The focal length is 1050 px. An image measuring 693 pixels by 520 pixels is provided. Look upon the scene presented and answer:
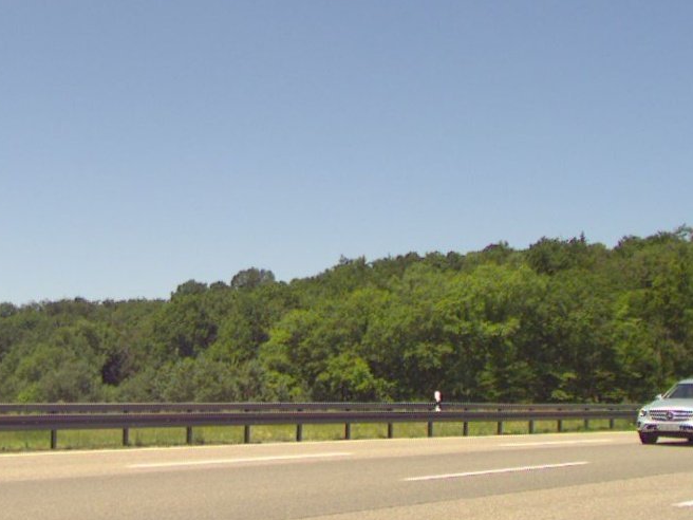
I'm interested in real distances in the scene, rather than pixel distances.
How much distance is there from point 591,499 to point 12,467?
8058 millimetres

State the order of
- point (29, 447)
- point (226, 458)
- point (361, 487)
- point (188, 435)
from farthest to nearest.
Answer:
point (188, 435) → point (29, 447) → point (226, 458) → point (361, 487)

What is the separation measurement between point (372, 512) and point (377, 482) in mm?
3400

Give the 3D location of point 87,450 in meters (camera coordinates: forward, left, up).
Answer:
(19.44, 4.88, -3.49)

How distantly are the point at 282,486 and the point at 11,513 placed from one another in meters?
4.43

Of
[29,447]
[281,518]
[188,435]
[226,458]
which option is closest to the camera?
[281,518]

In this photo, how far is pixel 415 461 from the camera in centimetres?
1896

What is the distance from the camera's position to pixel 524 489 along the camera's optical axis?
14.4 meters

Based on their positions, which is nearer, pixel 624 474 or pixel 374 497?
pixel 374 497

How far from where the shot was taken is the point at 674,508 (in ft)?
41.9

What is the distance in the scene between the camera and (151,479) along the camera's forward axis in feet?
46.5

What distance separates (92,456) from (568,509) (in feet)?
29.4

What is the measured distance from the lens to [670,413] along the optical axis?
28.3m

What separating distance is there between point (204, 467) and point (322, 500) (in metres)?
4.41

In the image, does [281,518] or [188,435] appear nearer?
[281,518]

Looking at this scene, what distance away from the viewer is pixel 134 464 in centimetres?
1653

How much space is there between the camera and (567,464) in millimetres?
19092

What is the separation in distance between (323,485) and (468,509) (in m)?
2.60

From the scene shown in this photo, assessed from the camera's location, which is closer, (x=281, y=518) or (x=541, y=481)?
(x=281, y=518)

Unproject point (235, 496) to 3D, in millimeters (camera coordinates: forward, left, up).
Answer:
(12493, 1302, -2708)

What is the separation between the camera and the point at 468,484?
1492 cm

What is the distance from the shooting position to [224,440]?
80.3ft

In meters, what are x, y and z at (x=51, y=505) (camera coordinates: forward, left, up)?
(10.91, 3.16, -2.56)
